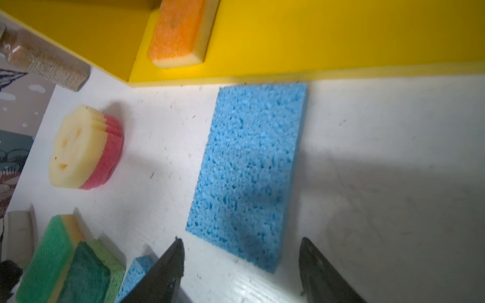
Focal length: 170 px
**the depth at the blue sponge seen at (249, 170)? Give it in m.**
0.127

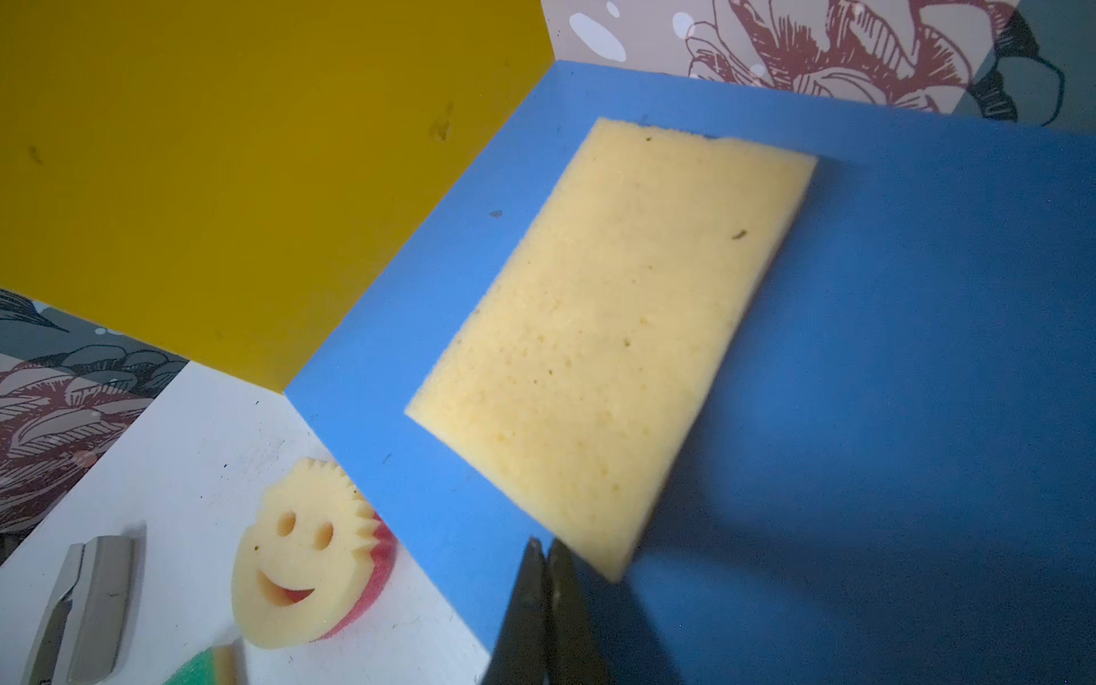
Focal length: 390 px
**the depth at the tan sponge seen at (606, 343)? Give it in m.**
0.102

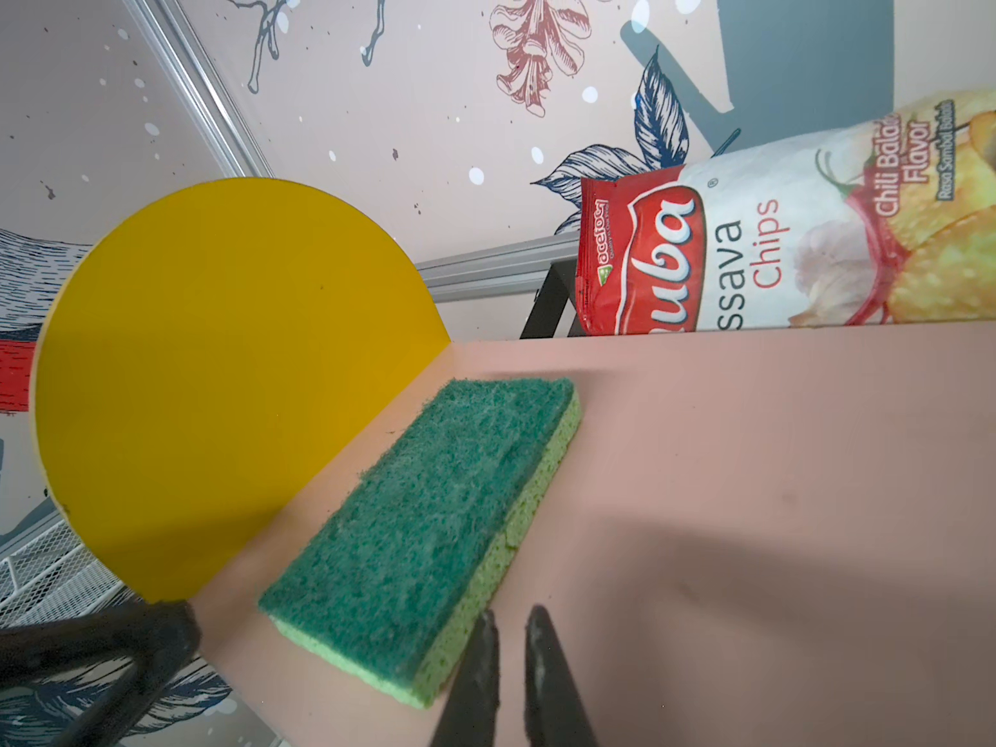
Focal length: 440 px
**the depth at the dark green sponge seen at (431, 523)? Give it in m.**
0.140

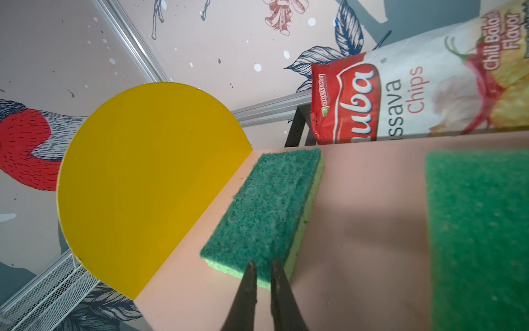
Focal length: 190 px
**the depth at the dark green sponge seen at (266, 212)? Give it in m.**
0.141

